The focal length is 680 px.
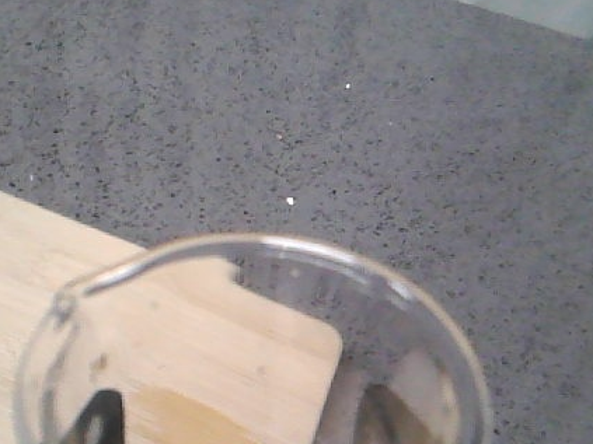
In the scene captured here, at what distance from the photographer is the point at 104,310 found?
70 millimetres

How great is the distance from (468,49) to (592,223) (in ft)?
0.514

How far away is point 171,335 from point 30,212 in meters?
0.186

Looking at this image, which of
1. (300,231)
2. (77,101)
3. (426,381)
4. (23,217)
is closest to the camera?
(426,381)

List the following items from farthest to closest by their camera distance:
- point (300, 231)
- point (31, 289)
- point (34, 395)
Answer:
1. point (300, 231)
2. point (31, 289)
3. point (34, 395)

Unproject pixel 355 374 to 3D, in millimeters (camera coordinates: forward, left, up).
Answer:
(114, -10, -25)

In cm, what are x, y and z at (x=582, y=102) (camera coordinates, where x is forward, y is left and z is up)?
(44.1, -17.5, 7.3)

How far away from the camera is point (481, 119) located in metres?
0.409

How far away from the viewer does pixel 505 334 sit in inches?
11.69

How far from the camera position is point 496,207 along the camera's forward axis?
0.355 metres

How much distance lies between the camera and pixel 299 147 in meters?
0.360

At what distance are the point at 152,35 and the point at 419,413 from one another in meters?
0.349

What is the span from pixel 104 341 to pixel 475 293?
0.258 m

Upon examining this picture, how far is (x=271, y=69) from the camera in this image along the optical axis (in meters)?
0.406

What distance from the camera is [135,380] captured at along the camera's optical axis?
0.330 feet

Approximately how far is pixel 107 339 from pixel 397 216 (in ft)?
0.891

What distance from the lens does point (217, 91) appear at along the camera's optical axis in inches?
14.99

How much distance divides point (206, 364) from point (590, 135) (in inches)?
14.27

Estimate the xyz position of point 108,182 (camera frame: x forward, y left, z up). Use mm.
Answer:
(314, 87, 18)

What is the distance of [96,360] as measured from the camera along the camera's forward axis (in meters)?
0.072

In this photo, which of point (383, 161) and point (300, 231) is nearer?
point (300, 231)

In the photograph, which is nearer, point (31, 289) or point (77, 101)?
point (31, 289)
